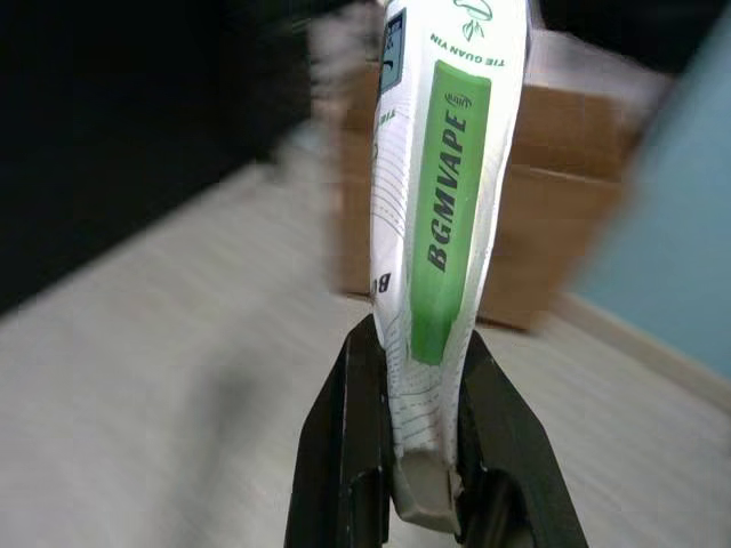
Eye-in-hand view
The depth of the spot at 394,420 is 7.0 centimeters.
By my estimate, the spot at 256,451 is 80.8 centimeters from the camera.
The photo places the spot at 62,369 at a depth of 86.6 centimeters.
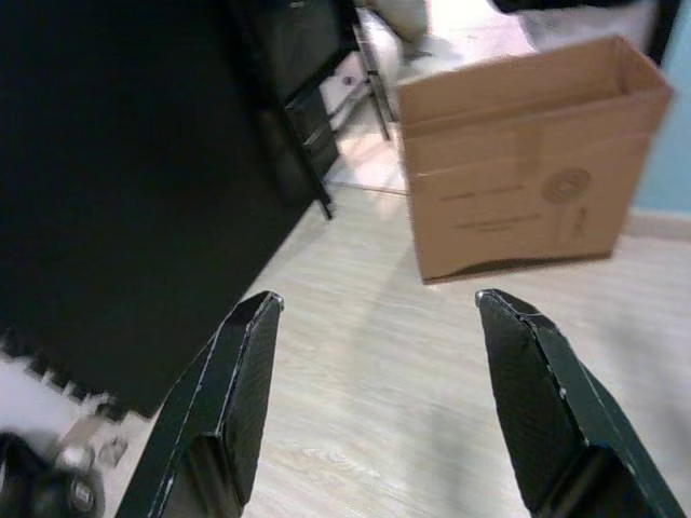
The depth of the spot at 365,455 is 85.5 centimeters.
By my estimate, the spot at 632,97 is 71.8 centimeters from the camera.
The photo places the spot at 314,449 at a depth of 88.6 centimeters.
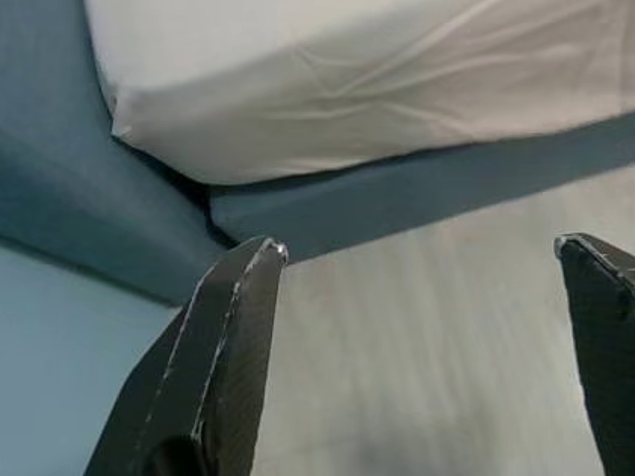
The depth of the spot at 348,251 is 83.7 centimeters.
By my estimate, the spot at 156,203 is 57.5 centimeters from the camera.
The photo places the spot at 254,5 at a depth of 49.4 centimeters.
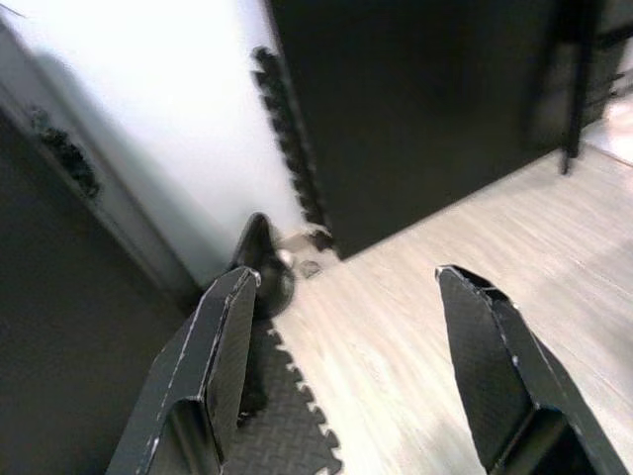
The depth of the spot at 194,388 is 6.7 centimeters.
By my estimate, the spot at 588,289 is 93.0 centimeters from the camera.
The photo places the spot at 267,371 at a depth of 92.1 centimeters.
